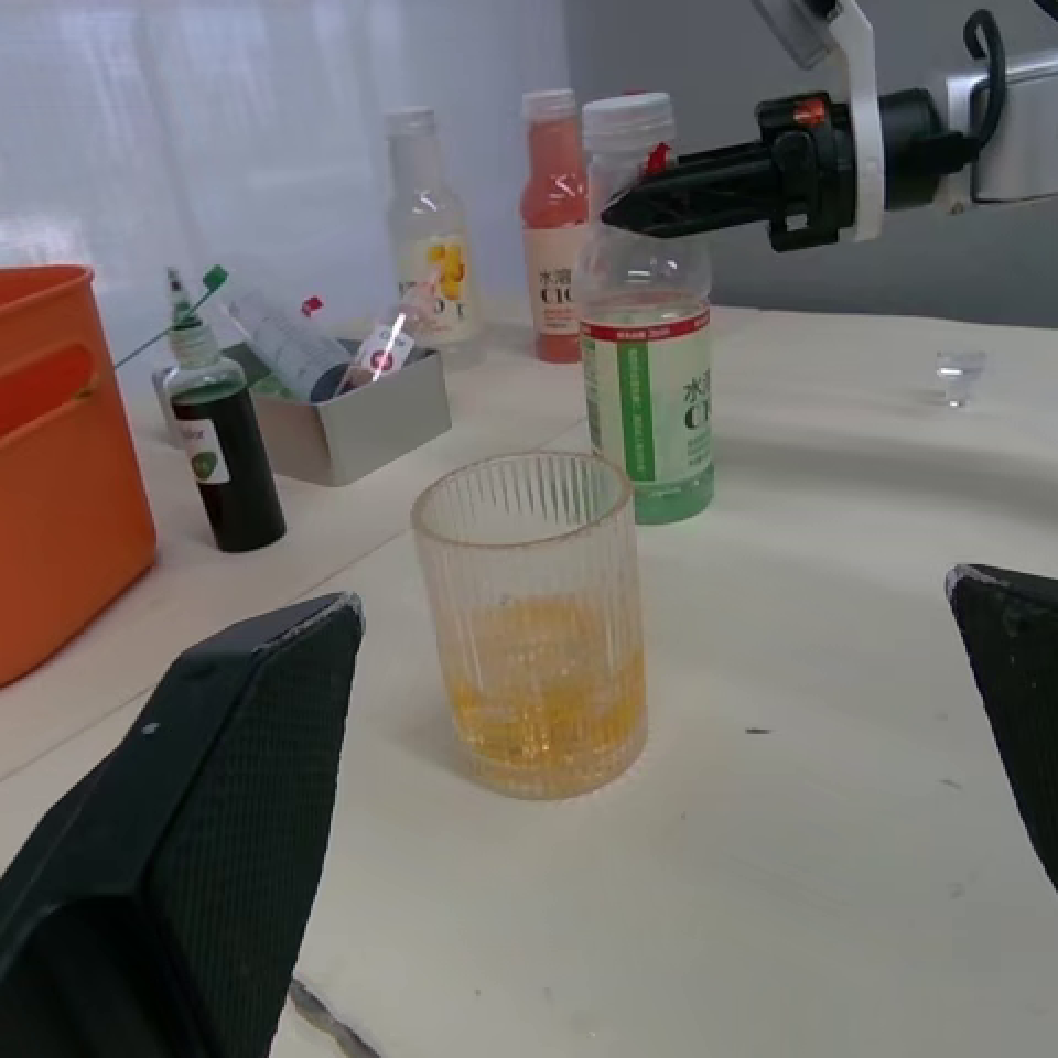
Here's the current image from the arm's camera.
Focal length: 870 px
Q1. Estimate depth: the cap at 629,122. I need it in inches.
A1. 14.1 inches

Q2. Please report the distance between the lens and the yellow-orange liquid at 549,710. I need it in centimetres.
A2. 26.5 centimetres

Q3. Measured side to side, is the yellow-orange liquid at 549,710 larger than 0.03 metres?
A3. Yes

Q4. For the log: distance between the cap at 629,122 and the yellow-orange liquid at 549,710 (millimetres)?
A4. 244 millimetres

